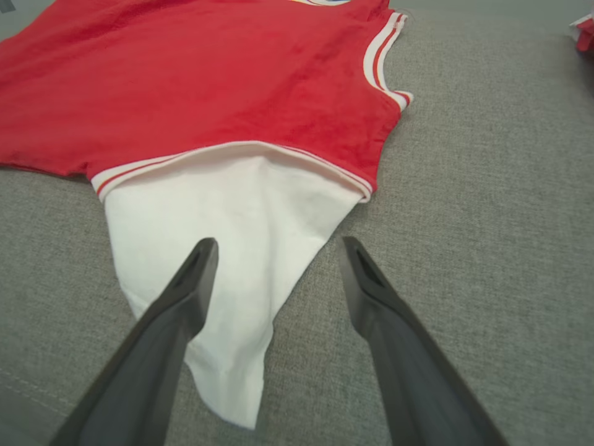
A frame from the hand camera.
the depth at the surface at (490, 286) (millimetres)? Roughly 142 millimetres from the viewpoint.
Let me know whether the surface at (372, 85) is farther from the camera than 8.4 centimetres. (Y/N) Y
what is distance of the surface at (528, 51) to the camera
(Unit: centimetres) The surface at (528, 51) sits about 25.8 centimetres away.
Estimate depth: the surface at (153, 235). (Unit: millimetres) About 135 millimetres from the camera.
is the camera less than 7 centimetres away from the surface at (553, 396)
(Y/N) N
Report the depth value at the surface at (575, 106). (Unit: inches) 8.3 inches or so.
